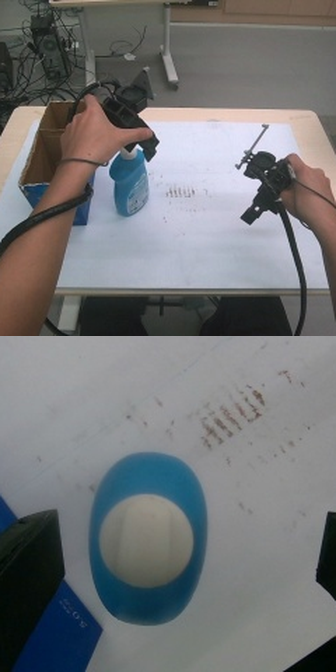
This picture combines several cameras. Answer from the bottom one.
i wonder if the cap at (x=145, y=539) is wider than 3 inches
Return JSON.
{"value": false}

